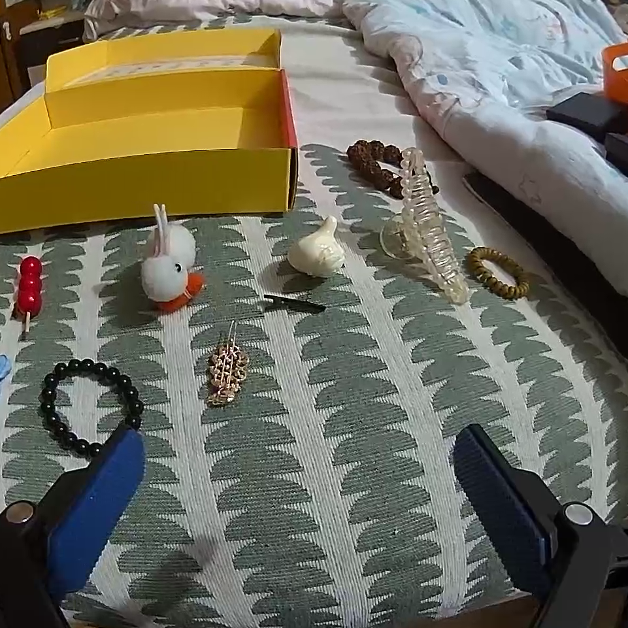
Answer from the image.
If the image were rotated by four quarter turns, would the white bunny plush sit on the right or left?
Left

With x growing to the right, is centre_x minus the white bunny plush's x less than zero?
No

